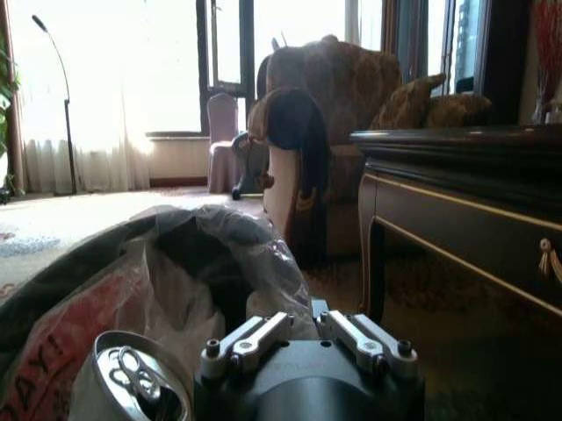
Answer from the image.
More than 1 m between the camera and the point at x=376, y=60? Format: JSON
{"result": true}

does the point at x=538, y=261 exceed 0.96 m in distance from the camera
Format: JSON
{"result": false}

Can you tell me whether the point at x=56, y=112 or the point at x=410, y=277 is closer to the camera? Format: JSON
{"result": "point at x=410, y=277"}

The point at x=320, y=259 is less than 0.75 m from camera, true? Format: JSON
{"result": false}

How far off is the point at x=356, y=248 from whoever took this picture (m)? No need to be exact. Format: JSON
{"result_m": 1.4}

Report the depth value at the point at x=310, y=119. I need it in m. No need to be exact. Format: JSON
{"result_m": 1.3}

